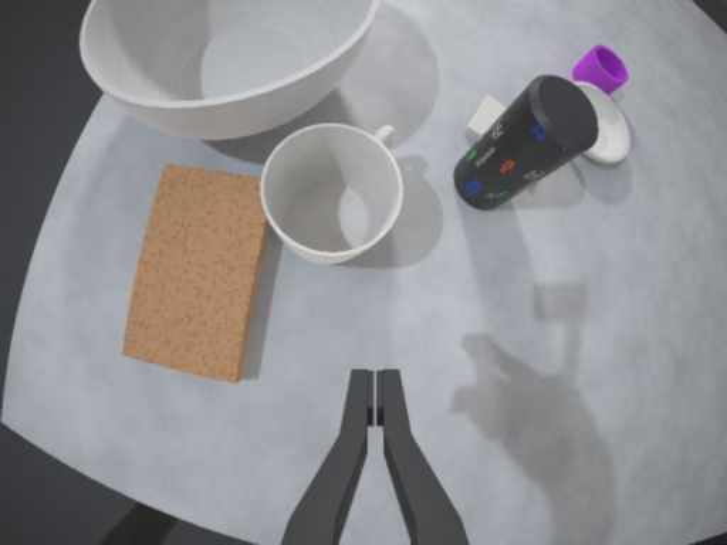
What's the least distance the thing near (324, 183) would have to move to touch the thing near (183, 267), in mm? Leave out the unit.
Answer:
5
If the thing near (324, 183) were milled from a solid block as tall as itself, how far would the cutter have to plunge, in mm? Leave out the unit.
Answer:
76
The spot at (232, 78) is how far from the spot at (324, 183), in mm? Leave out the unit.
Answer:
133
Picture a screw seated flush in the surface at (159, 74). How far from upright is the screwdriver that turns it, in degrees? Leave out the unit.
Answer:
50
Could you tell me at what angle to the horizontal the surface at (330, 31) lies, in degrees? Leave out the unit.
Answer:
54
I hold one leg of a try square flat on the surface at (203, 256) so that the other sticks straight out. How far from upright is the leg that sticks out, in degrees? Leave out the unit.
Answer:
0
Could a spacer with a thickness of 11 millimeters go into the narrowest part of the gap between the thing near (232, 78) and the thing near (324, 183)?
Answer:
Yes.
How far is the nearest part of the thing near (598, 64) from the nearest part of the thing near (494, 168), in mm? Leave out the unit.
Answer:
177
